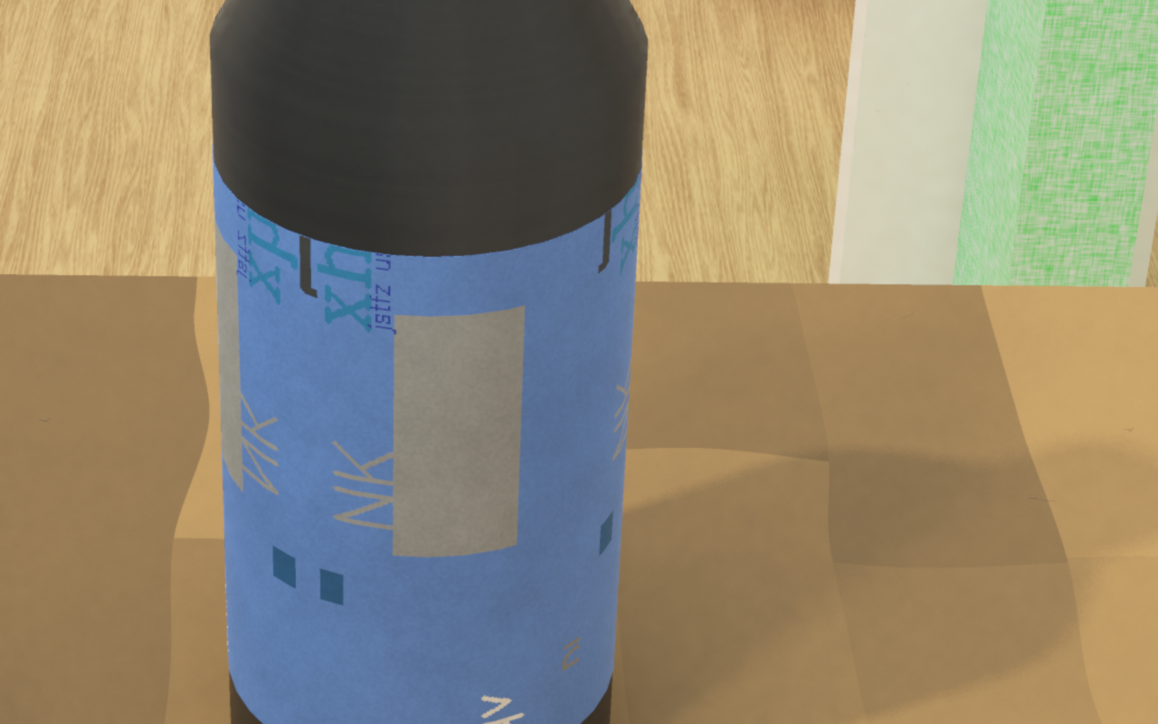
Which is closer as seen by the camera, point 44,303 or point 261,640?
point 261,640

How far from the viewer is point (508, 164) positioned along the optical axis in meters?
0.45

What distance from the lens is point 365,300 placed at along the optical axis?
0.46 meters

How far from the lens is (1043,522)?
606 mm

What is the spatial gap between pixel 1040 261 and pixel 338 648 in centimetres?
139.3

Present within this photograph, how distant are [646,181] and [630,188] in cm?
196.2

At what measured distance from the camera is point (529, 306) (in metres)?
0.47

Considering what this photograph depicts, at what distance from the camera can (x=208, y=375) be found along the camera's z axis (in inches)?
25.19

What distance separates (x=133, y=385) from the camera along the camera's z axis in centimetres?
63.5

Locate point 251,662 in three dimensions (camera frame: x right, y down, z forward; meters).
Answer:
(-0.056, 0.051, 0.518)

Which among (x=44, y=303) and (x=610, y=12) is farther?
(x=44, y=303)

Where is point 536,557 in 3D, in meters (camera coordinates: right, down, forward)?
(-0.007, 0.032, 0.495)

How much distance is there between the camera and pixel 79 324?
2.147 feet

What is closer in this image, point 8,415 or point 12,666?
point 12,666

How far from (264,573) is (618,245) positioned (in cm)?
8.3

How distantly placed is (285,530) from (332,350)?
3.9 cm

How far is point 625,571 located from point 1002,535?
77 mm

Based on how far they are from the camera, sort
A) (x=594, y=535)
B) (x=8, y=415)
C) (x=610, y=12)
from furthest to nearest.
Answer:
(x=8, y=415), (x=594, y=535), (x=610, y=12)

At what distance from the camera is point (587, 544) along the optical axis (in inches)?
19.82

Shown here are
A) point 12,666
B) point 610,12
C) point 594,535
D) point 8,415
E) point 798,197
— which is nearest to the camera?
point 610,12

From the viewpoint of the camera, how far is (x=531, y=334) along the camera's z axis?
470mm

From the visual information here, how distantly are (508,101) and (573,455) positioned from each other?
0.223ft

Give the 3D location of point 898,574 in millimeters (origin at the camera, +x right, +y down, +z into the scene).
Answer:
(62, 41, 590)
